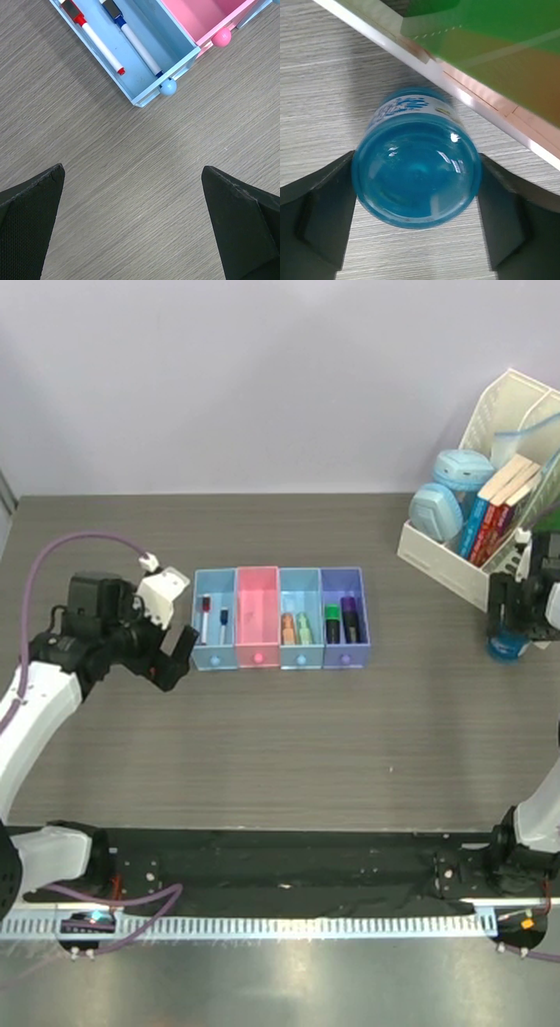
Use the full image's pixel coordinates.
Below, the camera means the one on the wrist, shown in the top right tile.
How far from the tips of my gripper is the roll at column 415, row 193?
About 3.2 centimetres.
